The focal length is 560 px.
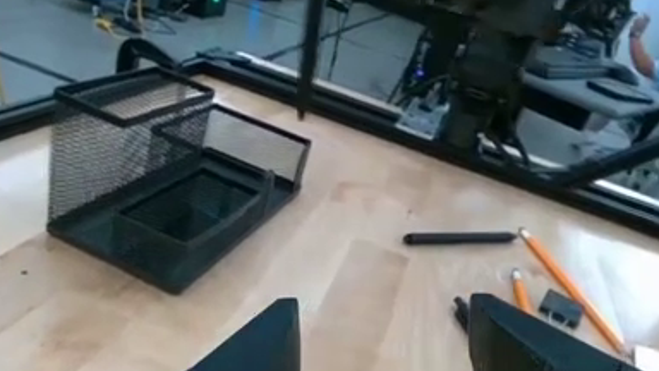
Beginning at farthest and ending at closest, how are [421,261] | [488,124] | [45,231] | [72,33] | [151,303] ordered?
1. [72,33]
2. [488,124]
3. [421,261]
4. [45,231]
5. [151,303]

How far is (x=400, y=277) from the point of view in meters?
0.428

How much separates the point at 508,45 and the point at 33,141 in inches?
19.38

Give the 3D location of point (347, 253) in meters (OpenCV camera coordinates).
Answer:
(0.014, 0.054, 0.438)

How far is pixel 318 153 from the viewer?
599 millimetres

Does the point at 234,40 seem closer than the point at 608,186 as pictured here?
No

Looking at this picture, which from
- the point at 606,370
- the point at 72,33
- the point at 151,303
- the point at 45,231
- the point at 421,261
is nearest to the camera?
the point at 606,370

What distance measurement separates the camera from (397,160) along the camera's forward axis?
25.21 inches

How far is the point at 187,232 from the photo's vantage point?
15.30 inches

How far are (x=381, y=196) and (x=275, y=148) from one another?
0.401 feet

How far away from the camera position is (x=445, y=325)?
1.275 ft

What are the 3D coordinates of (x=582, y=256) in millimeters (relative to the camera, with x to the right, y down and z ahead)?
(251, 71, 548)

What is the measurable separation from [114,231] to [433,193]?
347mm

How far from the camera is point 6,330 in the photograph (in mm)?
280

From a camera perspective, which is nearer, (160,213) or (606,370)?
(606,370)

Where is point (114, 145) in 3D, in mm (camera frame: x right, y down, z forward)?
(-137, -25, 354)

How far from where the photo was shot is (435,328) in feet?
1.251

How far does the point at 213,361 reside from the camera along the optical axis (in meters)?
0.077

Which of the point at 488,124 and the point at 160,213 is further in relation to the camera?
the point at 488,124

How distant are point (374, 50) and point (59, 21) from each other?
196.3cm

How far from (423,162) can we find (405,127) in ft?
0.193

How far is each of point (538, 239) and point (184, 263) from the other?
1.212 feet

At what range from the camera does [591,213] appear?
65.9cm
